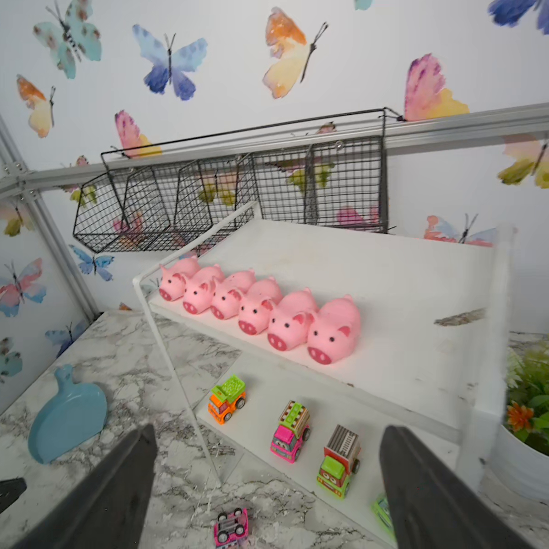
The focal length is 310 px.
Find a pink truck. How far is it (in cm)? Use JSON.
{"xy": [230, 526], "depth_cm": 43.4}
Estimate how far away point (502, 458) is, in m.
0.392
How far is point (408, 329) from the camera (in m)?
0.223
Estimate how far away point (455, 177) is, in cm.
52.0
